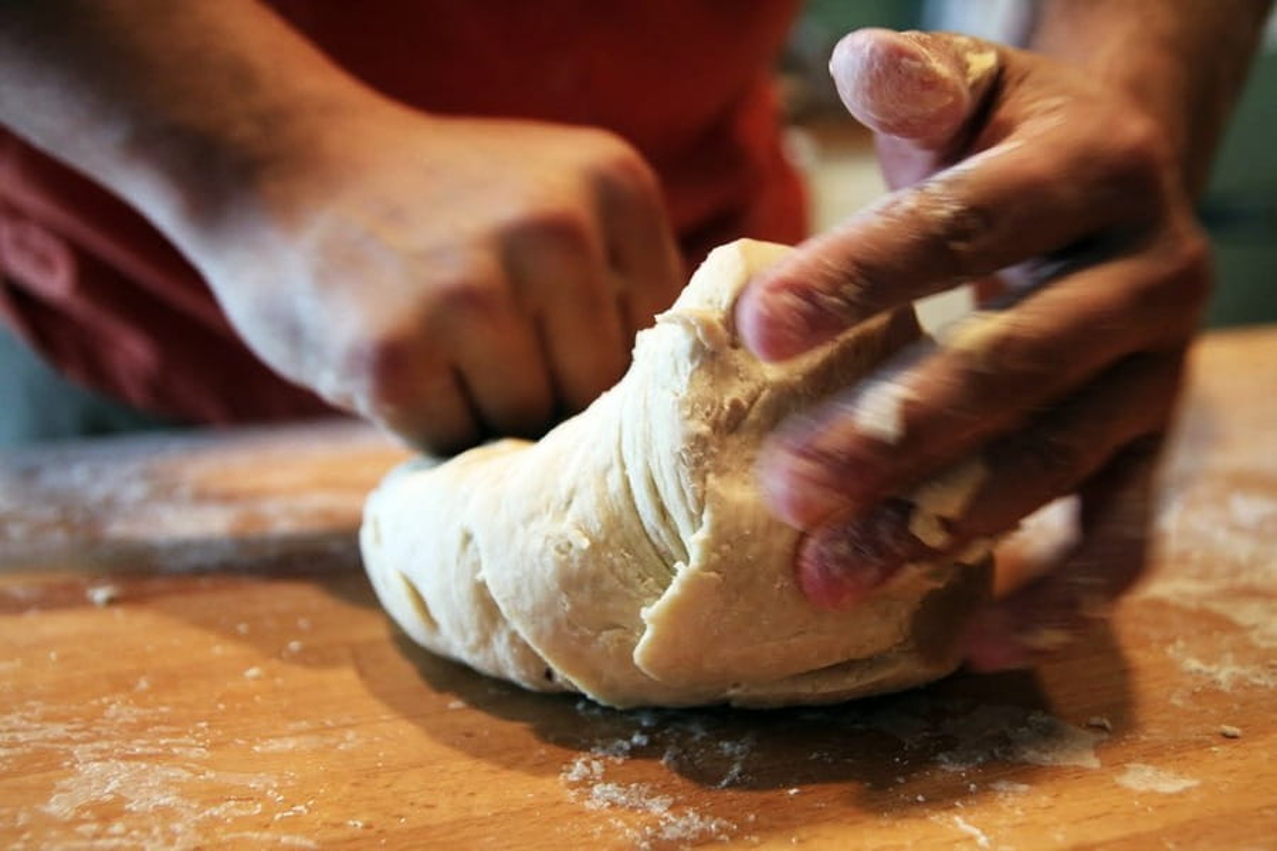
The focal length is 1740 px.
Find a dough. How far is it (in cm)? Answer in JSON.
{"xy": [659, 535], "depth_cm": 55.6}
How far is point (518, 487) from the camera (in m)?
0.59
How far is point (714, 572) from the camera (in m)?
0.54
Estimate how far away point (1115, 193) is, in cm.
53.5
